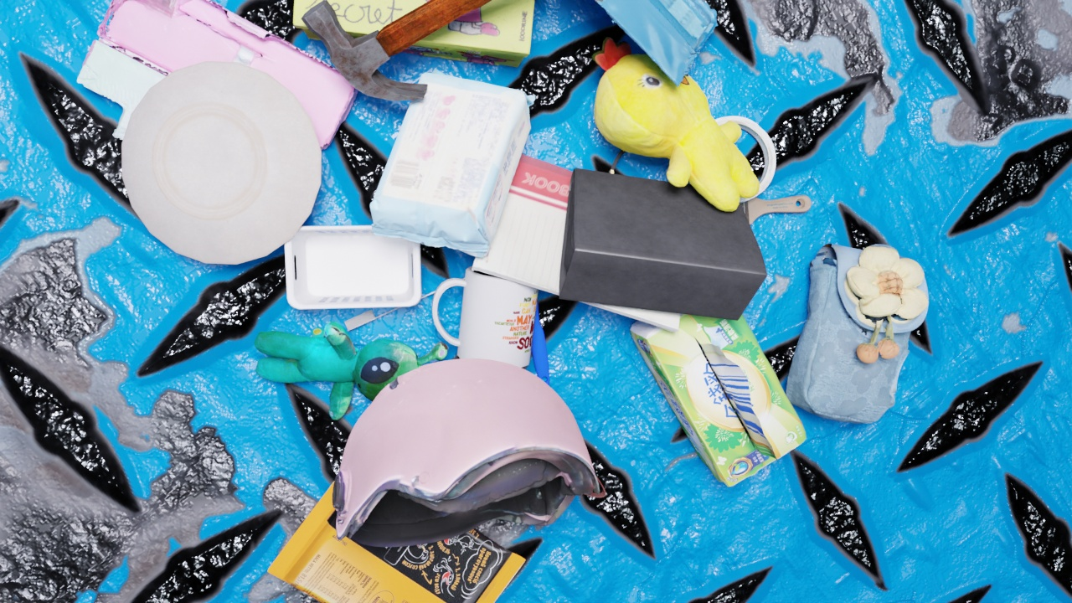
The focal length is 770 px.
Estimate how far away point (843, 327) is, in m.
0.76
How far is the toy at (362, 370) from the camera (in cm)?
77.4
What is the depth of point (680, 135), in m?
0.71
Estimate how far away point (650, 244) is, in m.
0.72
